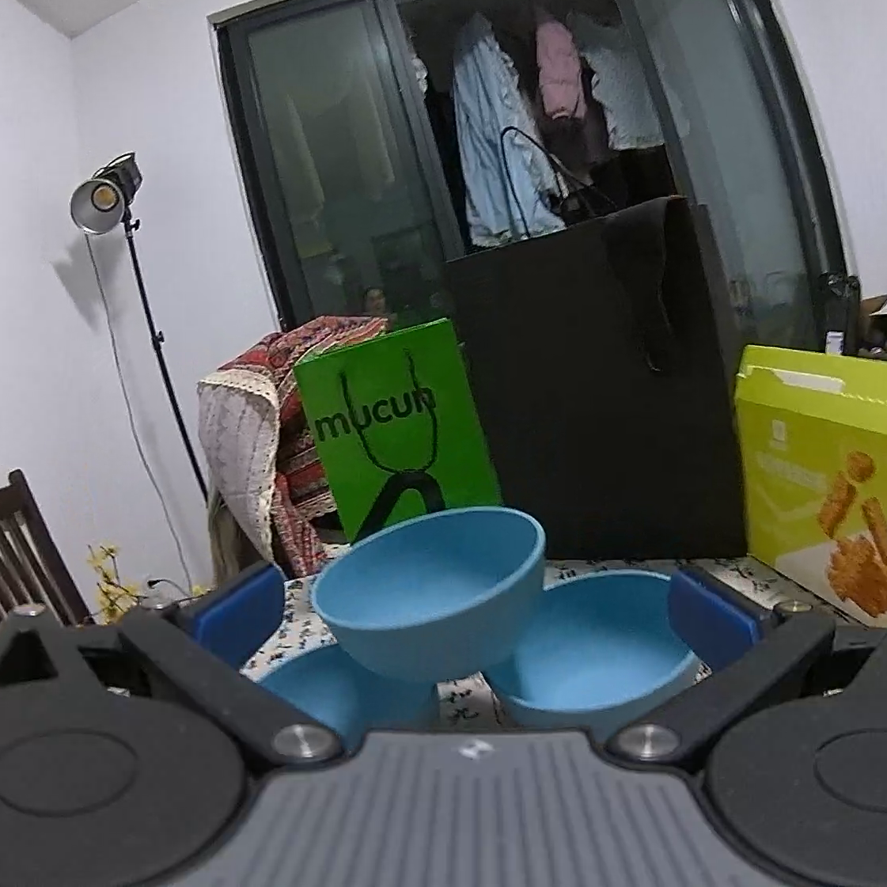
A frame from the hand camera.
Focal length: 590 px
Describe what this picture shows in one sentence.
A gripper is positioned around blue bowls on a patterned tablecloth, with a green bag, a large black bag and a yellow-green box behind them.
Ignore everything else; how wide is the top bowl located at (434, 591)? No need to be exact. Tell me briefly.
About 13cm.
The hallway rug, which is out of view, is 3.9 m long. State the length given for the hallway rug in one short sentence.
The hallway rug is 3.9 m long.
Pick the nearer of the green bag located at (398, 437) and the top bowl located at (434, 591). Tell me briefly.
The top bowl.
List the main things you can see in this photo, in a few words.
Bowls, paper bags, snack box, lamp, hanging clothes, gripper
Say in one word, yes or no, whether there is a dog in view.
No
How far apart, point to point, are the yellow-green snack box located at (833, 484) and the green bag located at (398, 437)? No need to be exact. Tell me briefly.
roughly 42cm
